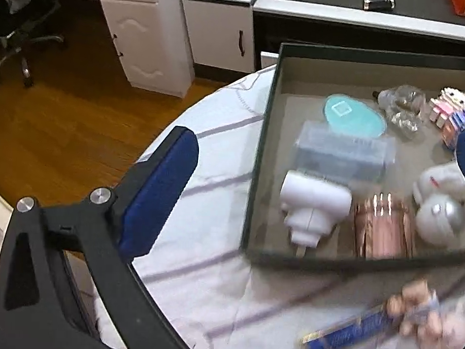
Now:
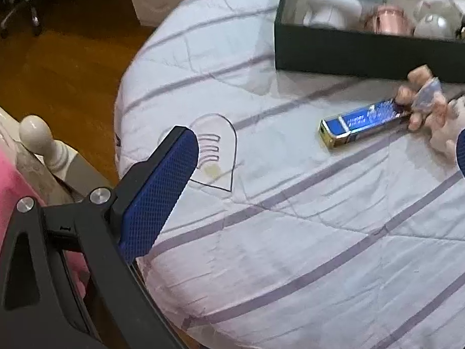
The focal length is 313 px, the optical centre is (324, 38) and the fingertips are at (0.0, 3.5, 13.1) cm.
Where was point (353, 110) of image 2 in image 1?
[338, 324]
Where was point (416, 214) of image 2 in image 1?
out of view
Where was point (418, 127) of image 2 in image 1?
[409, 334]
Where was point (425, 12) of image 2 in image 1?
[431, 191]
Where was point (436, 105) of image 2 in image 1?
[430, 331]
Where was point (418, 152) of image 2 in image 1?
out of view
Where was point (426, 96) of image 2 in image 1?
[420, 314]
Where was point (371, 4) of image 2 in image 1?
[365, 184]
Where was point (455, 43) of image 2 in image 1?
[462, 252]
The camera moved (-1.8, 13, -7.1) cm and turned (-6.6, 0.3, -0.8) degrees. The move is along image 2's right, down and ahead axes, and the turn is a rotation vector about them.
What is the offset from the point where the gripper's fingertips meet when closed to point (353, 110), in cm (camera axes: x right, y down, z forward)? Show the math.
In image 1: (338, 324)
Lens distortion: too large to triangulate
Depth by eye ≈ 25.9 cm
Right of the camera ≈ 2.5 cm
Down from the camera ≈ 6.1 cm
Offset = (right, down, depth) - fingertips = (2.5, 6.1, 25.9) - (0.0, 3.5, 13.1) = (2.5, 2.6, 12.8) cm
If I closed now, would that point be between the fingertips? no
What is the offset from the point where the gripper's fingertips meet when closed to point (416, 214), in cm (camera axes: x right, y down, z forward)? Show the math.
In image 1: out of view, so can't triangulate
Depth by eye ≈ 19.3 cm
Right of the camera ≈ 6.6 cm
Down from the camera ≈ 12.7 cm
Offset = (right, down, depth) - fingertips = (6.6, 12.7, 19.3) - (0.0, 3.5, 13.1) = (6.6, 9.2, 6.2) cm
If I closed now, would that point be between the fingertips? no
